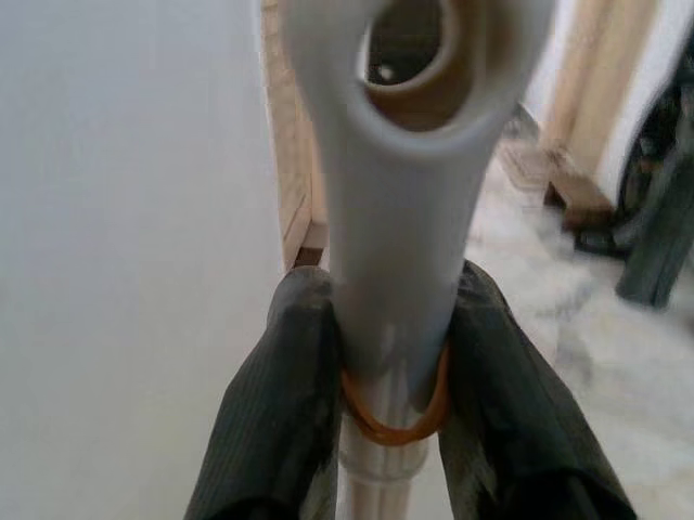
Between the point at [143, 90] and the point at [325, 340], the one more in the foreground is the point at [325, 340].
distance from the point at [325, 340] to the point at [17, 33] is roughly 0.275 m
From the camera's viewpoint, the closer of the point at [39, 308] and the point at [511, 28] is the point at [511, 28].
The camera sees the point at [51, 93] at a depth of 0.262 m.
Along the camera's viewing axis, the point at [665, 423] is 0.928 m out.
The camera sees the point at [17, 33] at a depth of 0.237 m.
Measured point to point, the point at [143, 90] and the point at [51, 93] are 0.111 m apart.
